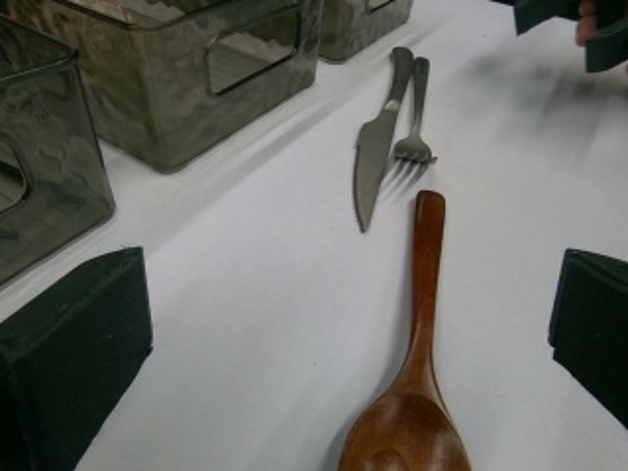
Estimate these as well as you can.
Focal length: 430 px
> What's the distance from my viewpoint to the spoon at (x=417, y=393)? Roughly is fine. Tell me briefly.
Roughly 144 mm from the viewpoint.
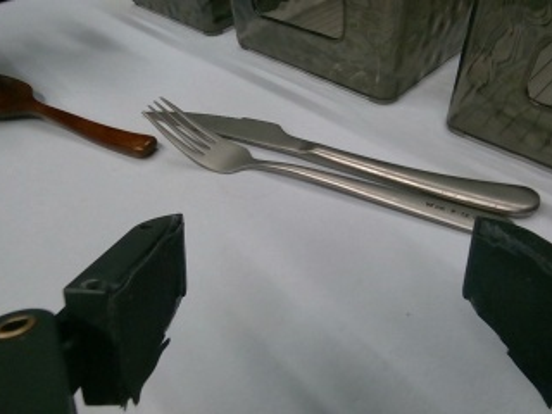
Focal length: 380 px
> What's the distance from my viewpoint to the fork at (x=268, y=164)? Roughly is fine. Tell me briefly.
Roughly 199 mm from the viewpoint.
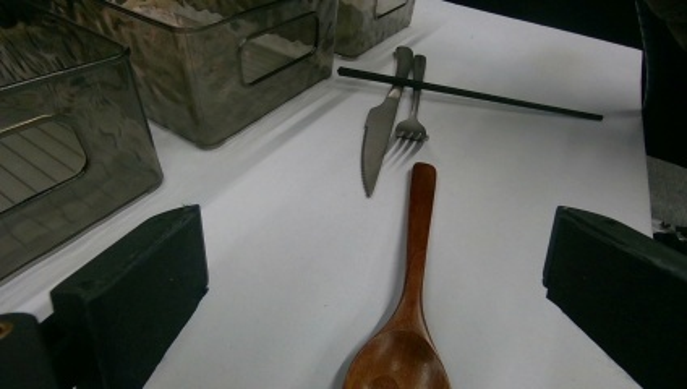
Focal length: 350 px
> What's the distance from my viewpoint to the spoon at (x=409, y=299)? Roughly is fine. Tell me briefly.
Roughly 157 mm from the viewpoint.
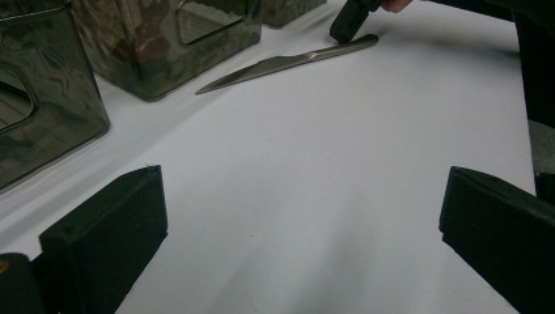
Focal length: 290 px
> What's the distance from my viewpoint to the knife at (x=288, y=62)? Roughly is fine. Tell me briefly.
Roughly 271 mm from the viewpoint.
